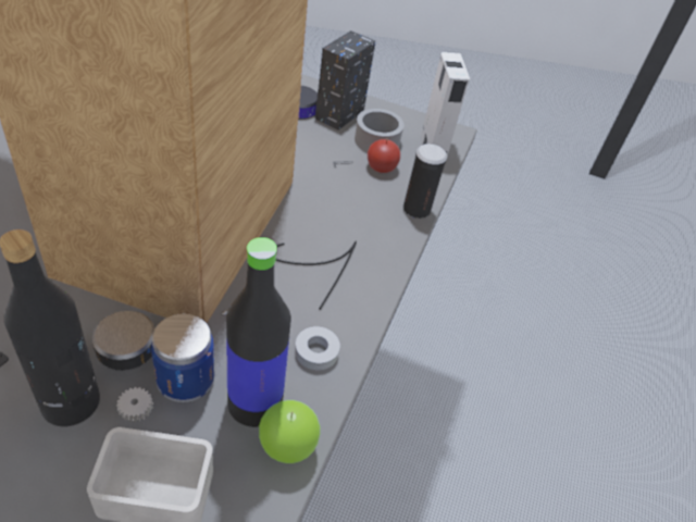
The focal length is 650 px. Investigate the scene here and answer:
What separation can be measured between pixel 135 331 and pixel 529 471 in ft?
4.434

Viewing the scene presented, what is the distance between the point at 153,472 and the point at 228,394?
0.131 meters

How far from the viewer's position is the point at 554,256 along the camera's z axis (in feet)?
8.201

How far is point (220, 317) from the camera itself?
0.978 metres

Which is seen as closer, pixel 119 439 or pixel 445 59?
pixel 119 439

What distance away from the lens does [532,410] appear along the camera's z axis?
200.0 centimetres

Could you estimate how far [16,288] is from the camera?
666 millimetres

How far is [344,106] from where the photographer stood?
1320 mm

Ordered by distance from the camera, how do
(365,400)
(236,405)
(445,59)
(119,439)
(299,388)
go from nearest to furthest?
1. (119,439)
2. (236,405)
3. (299,388)
4. (445,59)
5. (365,400)

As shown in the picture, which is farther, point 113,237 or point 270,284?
point 113,237

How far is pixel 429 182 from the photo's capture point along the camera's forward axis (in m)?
1.125

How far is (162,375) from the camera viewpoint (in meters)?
0.829

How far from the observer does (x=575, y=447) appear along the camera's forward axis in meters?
1.930

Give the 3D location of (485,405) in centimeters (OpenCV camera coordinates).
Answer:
(41.9, 44.0, 199.1)

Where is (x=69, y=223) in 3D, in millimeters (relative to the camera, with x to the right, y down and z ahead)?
(-385, -52, 880)

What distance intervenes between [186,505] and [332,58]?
0.858 metres

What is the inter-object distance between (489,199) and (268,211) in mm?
1745
